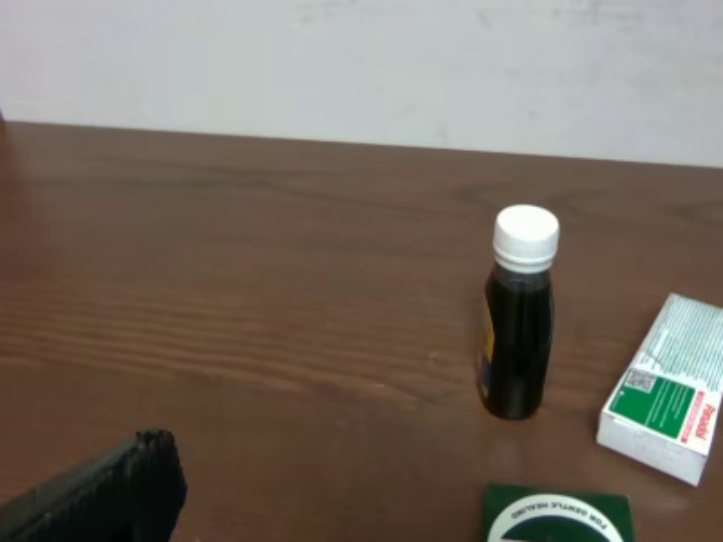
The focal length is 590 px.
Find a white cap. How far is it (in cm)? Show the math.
Location: (524, 225)
Edge pixels: (521, 272), (530, 206)
Size in pixels = √((530 − 521)² + (272 − 206)²) = 67 px
True size ≈ 3.2 cm
Distance = focal length × true size / size in pixels = 590 × 3.2 / 67 = 28.2 cm
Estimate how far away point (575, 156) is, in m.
0.609
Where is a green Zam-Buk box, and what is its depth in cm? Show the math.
Location: (553, 530)
Edge pixels: (484, 529), (633, 529)
Size in pixels = 633 − 484 = 149 px
True size ≈ 6.1 cm
Distance = focal length × true size / size in pixels = 590 × 6.1 / 149 = 24.2 cm
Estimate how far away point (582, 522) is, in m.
0.237
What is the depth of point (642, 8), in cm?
52.5
